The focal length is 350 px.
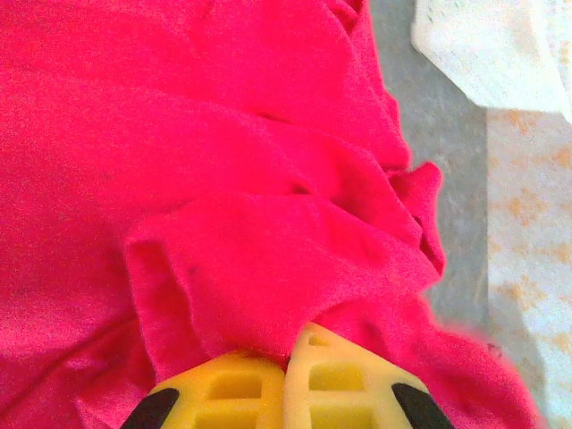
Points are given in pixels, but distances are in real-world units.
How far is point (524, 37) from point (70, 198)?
1.010ft

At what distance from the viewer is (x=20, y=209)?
11.4cm

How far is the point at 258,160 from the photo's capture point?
0.559ft

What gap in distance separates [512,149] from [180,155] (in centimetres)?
56.7

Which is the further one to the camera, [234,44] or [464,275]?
[464,275]

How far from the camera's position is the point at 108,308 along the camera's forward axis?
132 millimetres

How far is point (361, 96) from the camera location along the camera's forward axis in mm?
208

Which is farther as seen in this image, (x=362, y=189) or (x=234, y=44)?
(x=362, y=189)

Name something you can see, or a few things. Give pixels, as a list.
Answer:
- t-shirt (269, 250)

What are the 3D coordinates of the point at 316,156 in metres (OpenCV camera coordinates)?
(0.020, -0.033, 0.196)

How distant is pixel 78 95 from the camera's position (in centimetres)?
12.7

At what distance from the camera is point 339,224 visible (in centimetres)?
18.8

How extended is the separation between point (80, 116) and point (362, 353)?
124 mm

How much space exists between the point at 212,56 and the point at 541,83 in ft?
0.996

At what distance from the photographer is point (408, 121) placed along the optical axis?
335 mm

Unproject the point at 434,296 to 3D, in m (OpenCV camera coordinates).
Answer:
(0.171, 0.090, 0.391)

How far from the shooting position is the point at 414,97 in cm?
34.1

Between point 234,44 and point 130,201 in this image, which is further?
point 234,44
